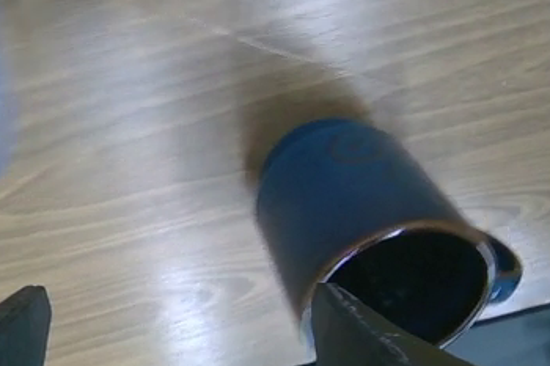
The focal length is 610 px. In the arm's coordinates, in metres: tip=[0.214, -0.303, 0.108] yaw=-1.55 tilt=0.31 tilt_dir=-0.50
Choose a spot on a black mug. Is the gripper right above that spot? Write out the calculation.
Black mug: at (354, 215)
Spot straight below the gripper: (138, 120)
Gap right in the image ≈ 0.058 m
Gap up in the image ≈ -0.004 m
Image right, in the arm's axes = (cos(yaw), sin(yaw)) = (cos(-1.55), sin(-1.55)) = (0.021, -1.000)
Image up, in the arm's axes = (-sin(yaw), cos(yaw)) = (1.000, 0.021)
Move = gap right · image right + gap up · image up = 0.058 · (0.021, -1.000) + (-0.004) · (1.000, 0.021) = (-0.003, -0.058) m
Goal = tip + move = (0.214, -0.303) + (-0.003, -0.058) = (0.211, -0.361) m
Distance to move = √((-0.003)² + (-0.058)²) = 0.058 m
Lined up (within 0.02 m)? 0.058 ≥ 0.02, so no
